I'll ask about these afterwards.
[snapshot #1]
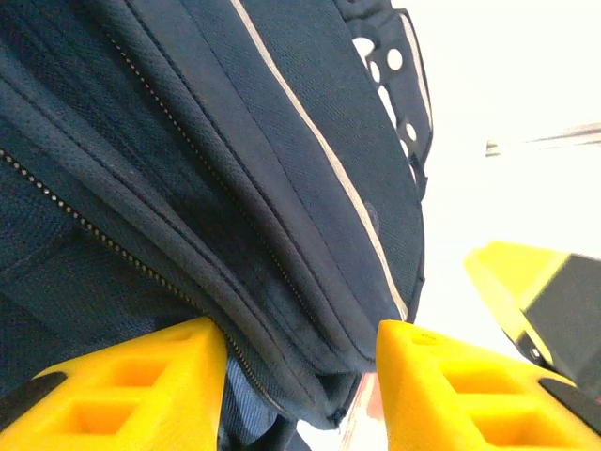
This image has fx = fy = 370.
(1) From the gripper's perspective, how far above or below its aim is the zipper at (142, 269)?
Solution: up 2.6 cm
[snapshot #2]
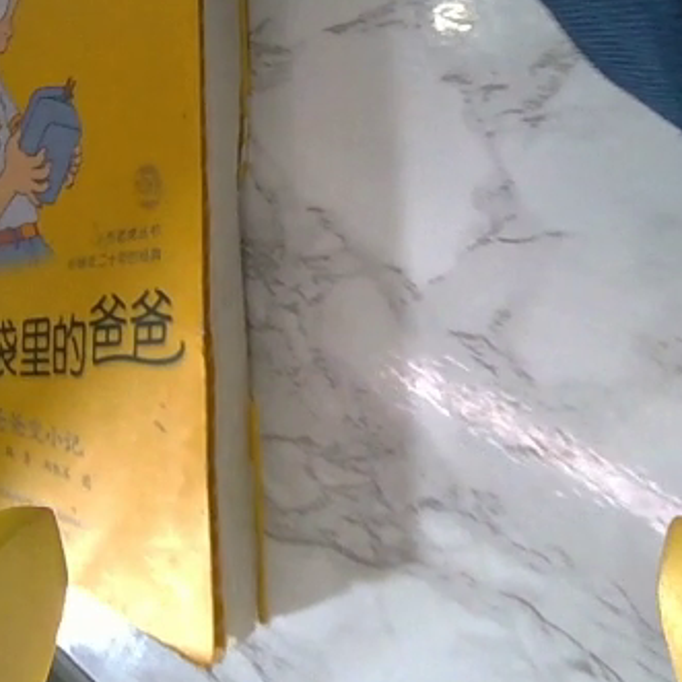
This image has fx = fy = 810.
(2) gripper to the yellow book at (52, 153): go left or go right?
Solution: left
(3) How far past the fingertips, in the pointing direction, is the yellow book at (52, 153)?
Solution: 11.3 cm
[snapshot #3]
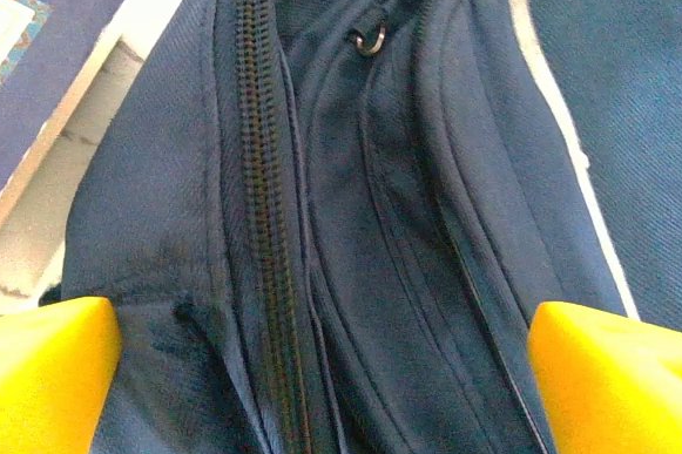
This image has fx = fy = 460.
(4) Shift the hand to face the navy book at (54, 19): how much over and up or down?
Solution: left 5.7 cm; up 5.5 cm
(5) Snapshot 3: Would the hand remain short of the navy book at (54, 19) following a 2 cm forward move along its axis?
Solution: yes
